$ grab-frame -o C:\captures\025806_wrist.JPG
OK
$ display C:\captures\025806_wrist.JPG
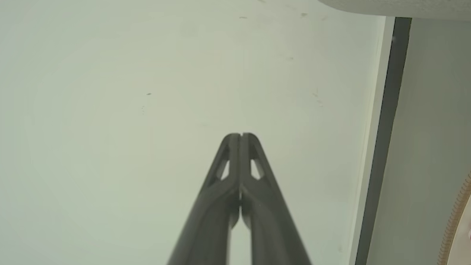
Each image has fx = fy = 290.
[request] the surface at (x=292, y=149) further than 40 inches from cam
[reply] Nope
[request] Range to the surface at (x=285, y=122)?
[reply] 27.1 inches
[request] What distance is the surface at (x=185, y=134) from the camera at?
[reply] 27.2 inches
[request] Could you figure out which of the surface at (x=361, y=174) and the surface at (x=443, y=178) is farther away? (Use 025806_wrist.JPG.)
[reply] The surface at (x=361, y=174)
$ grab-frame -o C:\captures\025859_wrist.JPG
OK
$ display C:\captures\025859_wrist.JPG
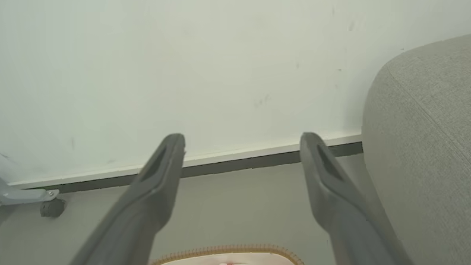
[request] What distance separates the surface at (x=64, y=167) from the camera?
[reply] 36.2 inches
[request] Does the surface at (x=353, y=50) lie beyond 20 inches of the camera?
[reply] Yep
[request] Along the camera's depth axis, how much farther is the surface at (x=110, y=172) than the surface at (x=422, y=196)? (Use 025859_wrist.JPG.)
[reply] 22.2 inches
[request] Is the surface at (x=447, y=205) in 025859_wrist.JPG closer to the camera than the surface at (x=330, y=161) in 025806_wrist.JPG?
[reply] Yep
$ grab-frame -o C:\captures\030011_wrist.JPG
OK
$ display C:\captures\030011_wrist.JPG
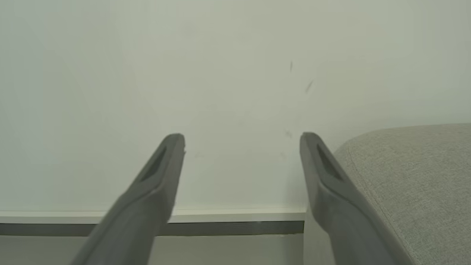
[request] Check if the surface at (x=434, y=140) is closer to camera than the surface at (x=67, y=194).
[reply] Yep
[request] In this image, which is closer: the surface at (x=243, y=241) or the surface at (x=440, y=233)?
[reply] The surface at (x=440, y=233)
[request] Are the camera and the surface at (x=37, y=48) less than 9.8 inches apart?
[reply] Nope
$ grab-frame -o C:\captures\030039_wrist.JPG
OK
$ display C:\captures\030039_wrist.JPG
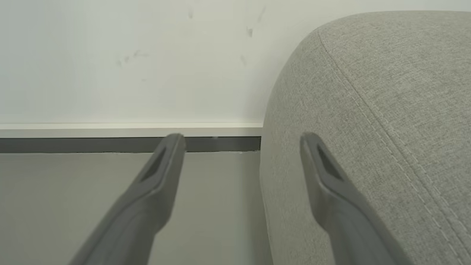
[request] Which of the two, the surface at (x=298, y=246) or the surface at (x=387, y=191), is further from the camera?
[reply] The surface at (x=298, y=246)
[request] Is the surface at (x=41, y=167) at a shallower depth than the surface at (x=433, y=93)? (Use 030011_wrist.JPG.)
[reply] Nope
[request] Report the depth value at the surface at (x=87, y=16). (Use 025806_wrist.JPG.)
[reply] 22.5 inches
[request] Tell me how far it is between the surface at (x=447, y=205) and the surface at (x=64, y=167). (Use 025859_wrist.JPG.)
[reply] 38.7 inches
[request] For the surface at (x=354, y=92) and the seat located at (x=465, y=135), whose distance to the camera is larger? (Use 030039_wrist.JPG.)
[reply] The surface at (x=354, y=92)
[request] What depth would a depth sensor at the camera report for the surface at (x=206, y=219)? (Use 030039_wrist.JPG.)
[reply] 18.5 inches
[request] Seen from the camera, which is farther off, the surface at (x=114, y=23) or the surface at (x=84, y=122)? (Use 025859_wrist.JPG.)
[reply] The surface at (x=84, y=122)
